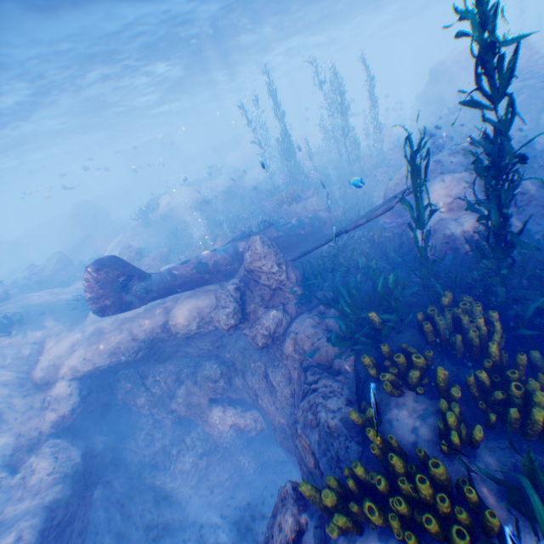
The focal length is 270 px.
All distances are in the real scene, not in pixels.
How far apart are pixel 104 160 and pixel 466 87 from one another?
7092cm

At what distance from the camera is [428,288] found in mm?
6906

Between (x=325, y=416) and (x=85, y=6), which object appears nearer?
(x=325, y=416)

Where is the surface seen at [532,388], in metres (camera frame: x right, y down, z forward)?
(3.43, 1.53, 3.58)

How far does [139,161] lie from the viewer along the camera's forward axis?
156 ft

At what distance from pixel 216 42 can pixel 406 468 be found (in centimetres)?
2891

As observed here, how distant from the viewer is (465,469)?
346cm

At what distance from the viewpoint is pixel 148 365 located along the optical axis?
1185cm

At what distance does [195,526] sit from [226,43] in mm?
32952

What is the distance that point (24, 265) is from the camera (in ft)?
108

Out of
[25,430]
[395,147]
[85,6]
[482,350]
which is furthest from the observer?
[395,147]

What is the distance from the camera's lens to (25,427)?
955 centimetres

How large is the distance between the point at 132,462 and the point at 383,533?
11.4 metres

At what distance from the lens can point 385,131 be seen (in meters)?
26.2

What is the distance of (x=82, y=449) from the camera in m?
9.05

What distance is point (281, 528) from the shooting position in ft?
14.1

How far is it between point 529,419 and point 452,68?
30.6 meters

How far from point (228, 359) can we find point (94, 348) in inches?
204

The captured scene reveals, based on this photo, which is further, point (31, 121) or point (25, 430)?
point (31, 121)

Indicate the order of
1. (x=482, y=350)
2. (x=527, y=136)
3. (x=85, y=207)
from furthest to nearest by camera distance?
(x=85, y=207) > (x=527, y=136) > (x=482, y=350)

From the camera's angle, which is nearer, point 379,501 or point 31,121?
point 379,501

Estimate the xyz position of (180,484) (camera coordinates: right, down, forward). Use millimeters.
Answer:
(-3698, 8583, 11008)

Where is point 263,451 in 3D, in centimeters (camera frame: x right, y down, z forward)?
(-38, 849, 1284)
